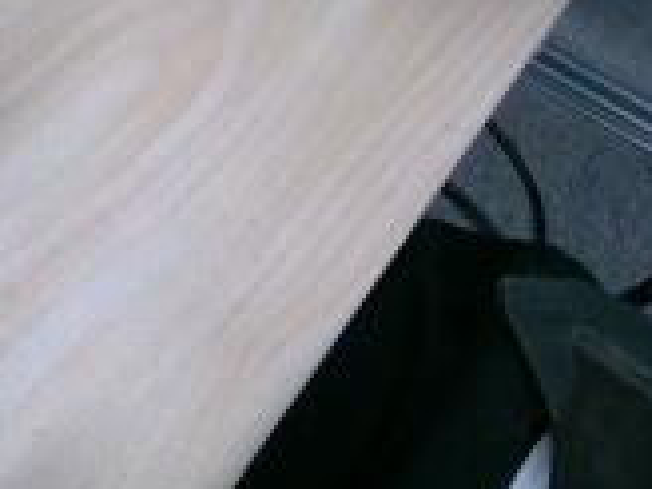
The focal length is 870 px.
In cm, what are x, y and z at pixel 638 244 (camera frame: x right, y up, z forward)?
(38.9, -0.4, 118.7)

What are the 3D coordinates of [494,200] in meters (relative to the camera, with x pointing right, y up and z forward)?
(0.206, 0.052, 1.151)

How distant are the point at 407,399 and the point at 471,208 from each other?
2.840ft

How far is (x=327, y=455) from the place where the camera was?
24.5 cm

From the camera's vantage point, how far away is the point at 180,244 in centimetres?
15.2

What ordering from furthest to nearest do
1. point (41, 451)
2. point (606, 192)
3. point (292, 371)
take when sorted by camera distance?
point (606, 192) > point (292, 371) > point (41, 451)

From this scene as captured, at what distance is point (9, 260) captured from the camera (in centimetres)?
13.9

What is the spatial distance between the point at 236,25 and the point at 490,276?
0.452 ft

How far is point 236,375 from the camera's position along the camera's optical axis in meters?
0.141

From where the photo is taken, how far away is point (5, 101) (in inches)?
6.21

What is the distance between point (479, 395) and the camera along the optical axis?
0.259 m

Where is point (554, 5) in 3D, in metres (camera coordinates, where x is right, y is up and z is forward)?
(0.054, 0.057, 0.228)

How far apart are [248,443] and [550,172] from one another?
1.127 meters

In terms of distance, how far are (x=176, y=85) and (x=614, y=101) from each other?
1.251m

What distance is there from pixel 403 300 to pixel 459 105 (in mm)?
99

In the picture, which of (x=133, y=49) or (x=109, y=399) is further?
(x=133, y=49)

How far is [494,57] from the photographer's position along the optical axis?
210mm

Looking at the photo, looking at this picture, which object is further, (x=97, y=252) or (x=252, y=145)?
(x=252, y=145)

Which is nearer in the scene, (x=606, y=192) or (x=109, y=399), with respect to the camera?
(x=109, y=399)

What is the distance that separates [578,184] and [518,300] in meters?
0.987

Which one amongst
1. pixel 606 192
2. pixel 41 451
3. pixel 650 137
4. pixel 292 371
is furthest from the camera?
pixel 650 137

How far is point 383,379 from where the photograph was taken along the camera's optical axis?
0.264m

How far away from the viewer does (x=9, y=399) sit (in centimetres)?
12.6
